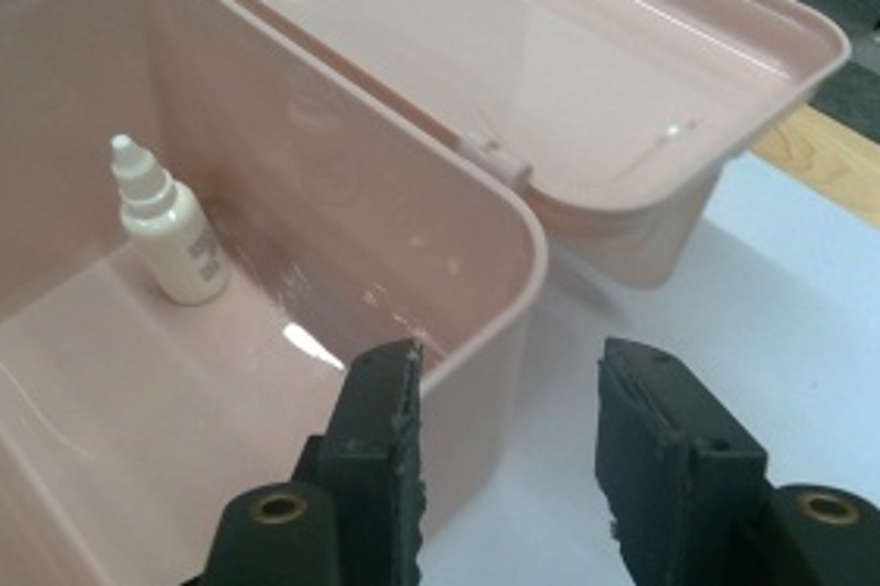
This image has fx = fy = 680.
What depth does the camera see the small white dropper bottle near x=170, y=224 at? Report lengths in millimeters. around 267 mm
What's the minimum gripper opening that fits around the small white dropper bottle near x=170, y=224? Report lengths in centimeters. around 2.9 cm
